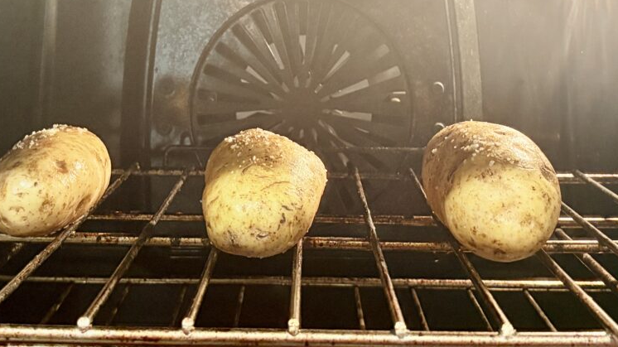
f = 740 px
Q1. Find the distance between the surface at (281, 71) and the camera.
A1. about 61.9 cm

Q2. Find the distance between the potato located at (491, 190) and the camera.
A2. about 46.1 cm

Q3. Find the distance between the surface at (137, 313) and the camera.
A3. about 60.5 cm

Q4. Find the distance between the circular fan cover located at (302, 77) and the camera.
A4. about 61.8 cm

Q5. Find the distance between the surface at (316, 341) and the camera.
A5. about 37.5 cm

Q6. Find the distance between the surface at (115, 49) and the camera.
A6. about 62.1 cm

